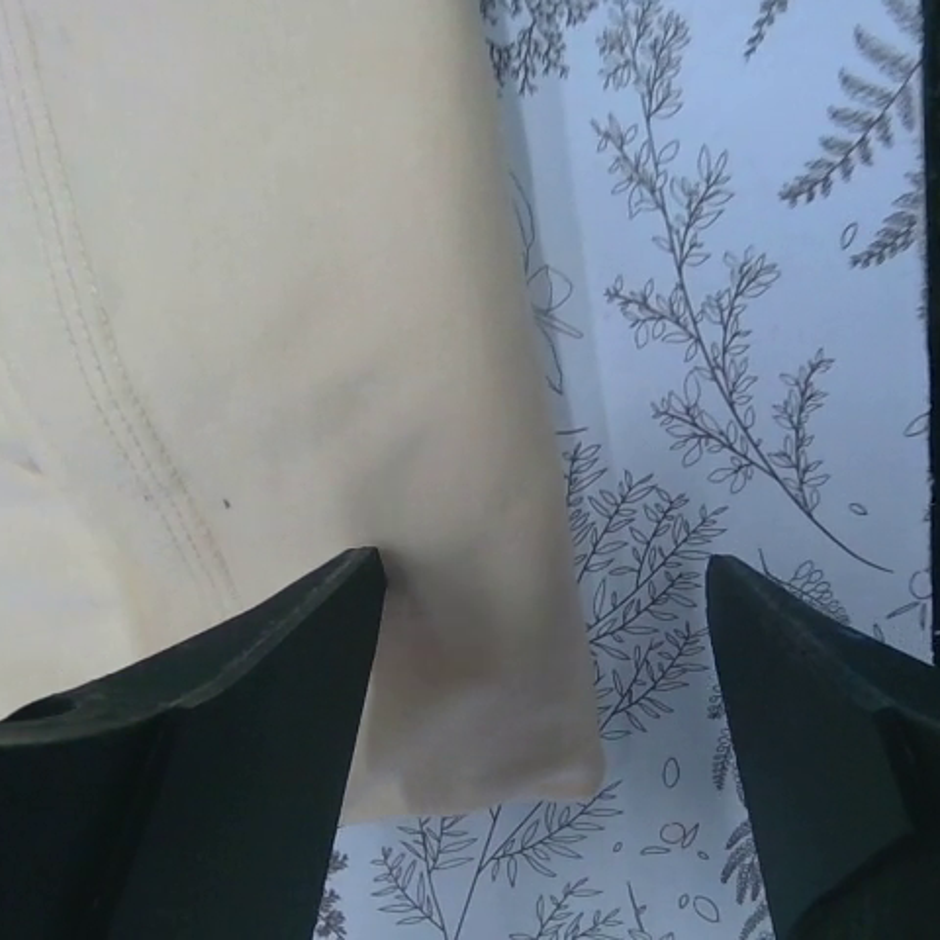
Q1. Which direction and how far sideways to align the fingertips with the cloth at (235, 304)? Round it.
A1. Something like 5 cm to the left.

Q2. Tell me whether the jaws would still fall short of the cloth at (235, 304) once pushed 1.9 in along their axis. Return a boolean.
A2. false

